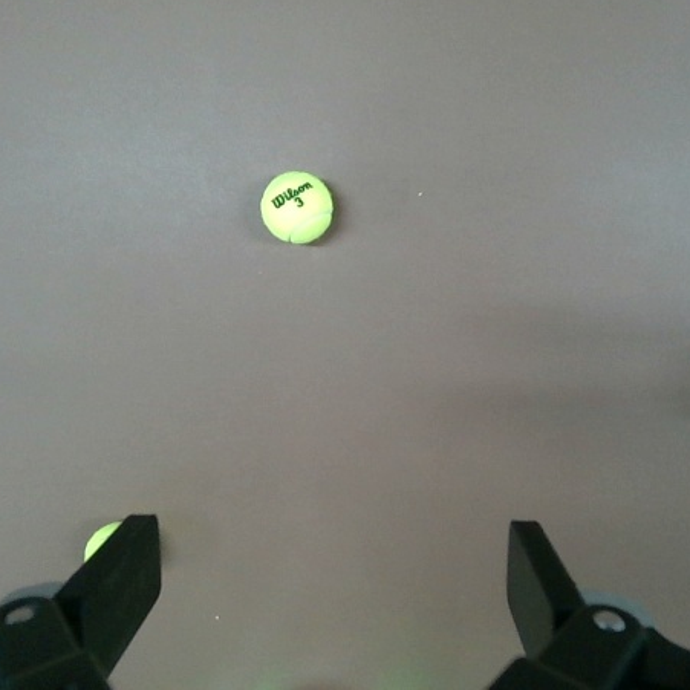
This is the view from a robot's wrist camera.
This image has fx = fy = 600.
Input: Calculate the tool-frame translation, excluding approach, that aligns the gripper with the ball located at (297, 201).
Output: Left: 6.0 cm / up: 14.7 cm
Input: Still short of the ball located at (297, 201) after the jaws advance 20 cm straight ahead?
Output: Yes
